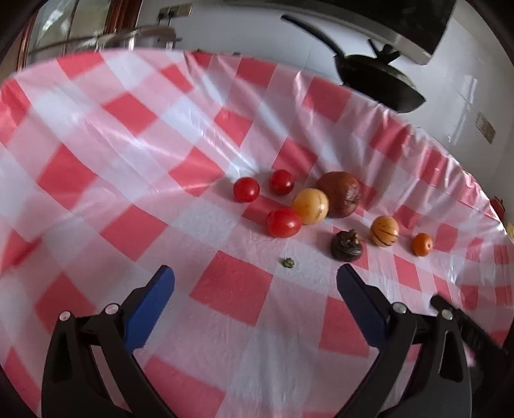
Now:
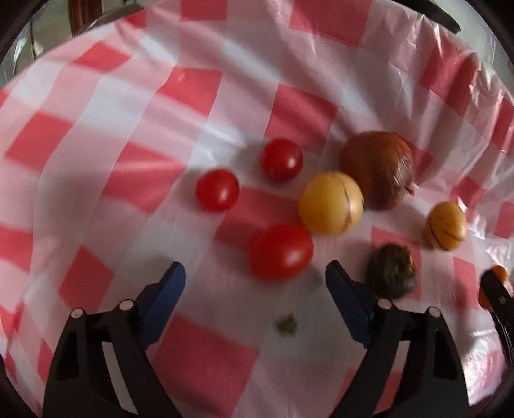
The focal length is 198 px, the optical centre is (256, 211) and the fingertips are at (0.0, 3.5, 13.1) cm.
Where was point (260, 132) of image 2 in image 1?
[269, 165]
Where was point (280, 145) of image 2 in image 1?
[282, 173]
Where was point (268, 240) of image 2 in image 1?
[278, 213]
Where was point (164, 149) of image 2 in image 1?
[213, 158]
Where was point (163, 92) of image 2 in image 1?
[215, 121]
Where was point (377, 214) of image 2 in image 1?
[337, 220]
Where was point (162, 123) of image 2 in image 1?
[213, 141]
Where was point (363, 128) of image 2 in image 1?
[331, 170]
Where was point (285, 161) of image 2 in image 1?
[285, 181]
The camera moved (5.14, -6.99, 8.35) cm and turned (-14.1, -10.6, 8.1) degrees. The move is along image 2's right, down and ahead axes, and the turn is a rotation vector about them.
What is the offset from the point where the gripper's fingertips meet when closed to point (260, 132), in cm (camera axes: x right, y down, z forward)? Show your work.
Same point in image 1: (269, 165)
Lens distortion: small
Corrected for the turn = (269, 165) rotated by (14.1, 10.6, -8.1) degrees = (299, 103)
Parallax in x = 299 - 260 = 39 px
Pixels from centre = 299 - 256 = 43 px
Depth = (focal length * move right - pixels from centre * move ahead) / parallax = (198 * 5.14 - 43 * 8.35) / 39 = (1017.72 - 359.05) / 39 = 658.67 / 39 = 16.9 cm
Right of the camera: about 0.4 cm
Down from the camera: about -7.1 cm
From the fingertips = (right, down, depth) - fingertips = (0.4, -7.1, 16.9) - (0.0, 3.5, 13.1) = (0.4, -10.6, 3.8) cm
Between the fingers? no
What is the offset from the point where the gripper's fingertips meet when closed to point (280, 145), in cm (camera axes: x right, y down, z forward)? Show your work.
Same point in image 1: (282, 173)
Lens distortion: small
Corrected for the turn = (282, 173) rotated by (14.1, 10.6, -8.1) degrees = (315, 109)
Parallax in y = 109 - 145 = -36 px
Pixels from centre = 109 - 211 = -102 px
Depth = (focal length * move down - pixels from centre * move ahead) / parallax = (198 * (-6.99) - (-102) * 8.35) / (-36) = (-1384.02 - (-851.7)) / (-36) = -532.32 / (-36) = 14.8 cm
Right of the camera: about 1.9 cm
Down from the camera: about -5.1 cm
From the fingertips = (right, down, depth) - fingertips = (1.9, -5.1, 14.8) - (0.0, 3.5, 13.1) = (1.9, -8.6, 1.7) cm
Between the fingers? no
